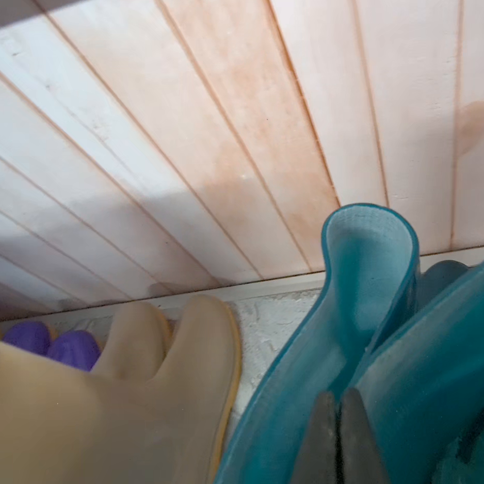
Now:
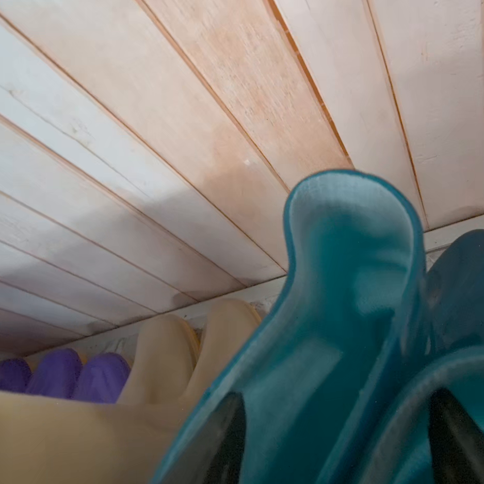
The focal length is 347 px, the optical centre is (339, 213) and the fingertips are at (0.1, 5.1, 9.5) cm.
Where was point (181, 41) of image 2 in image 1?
[207, 72]
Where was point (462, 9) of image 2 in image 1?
[440, 88]
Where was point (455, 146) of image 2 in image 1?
[425, 191]
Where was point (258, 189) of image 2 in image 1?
[249, 201]
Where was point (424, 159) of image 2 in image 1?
[398, 198]
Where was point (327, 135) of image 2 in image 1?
[317, 166]
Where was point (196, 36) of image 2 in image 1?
[220, 71]
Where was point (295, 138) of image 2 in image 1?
[289, 163]
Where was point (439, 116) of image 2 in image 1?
[414, 165]
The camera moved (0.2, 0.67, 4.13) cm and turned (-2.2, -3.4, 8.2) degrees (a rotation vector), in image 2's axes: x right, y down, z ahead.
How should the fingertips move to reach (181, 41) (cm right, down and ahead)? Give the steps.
Same point in image 1: (207, 72)
Lens distortion: small
With the camera's turn undone = (207, 72) rotated by (2.2, 3.4, -8.2) degrees = (209, 78)
Parallax in y = 78 - 41 = 37 px
Pixels from centre = 78 - 213 = -135 px
Depth = (focal length * move down - pixels from centre * move ahead) / parallax = (347 * 0.67 - (-135) * 4.13) / 37 = (232.49 - (-557.55)) / 37 = 790.04 / 37 = 21.4 cm
Right of the camera ~ -9.7 cm
Down from the camera ~ -9.9 cm
From the fingertips = (right, down, depth) - fingertips = (-9.7, -9.9, 21.4) - (0.1, 5.1, 9.5) = (-9.8, -15.0, 11.9) cm
Between the fingers? no
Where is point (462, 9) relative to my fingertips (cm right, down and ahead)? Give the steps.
Same point in image 1: (440, 88)
Lens distortion: small
With the camera's turn undone = (440, 88) rotated by (2.2, 3.4, -8.2) degrees = (444, 55)
Parallax in y = 55 - 9 = 46 px
Pixels from centre = 55 - 213 = -158 px
Depth = (focal length * move down - pixels from centre * move ahead) / parallax = (347 * 0.67 - (-158) * 4.13) / 46 = (232.49 - (-652.54)) / 46 = 885.03 / 46 = 19.2 cm
Right of the camera ~ 6.8 cm
Down from the camera ~ -10.6 cm
From the fingertips = (right, down, depth) - fingertips = (6.8, -10.6, 19.2) - (0.1, 5.1, 9.5) = (6.7, -15.7, 9.7) cm
Between the fingers? no
